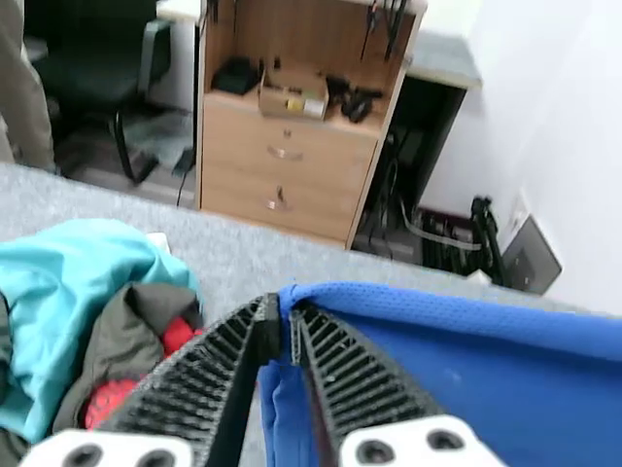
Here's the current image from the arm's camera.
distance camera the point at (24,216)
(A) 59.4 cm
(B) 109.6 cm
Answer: A
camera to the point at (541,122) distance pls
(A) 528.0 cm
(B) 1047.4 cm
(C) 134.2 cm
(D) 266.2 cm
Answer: C
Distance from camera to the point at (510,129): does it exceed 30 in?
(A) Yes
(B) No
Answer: A
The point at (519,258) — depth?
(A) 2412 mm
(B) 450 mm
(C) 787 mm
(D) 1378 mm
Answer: D
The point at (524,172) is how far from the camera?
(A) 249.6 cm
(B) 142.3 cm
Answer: B
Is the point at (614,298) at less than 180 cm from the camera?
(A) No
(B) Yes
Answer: B
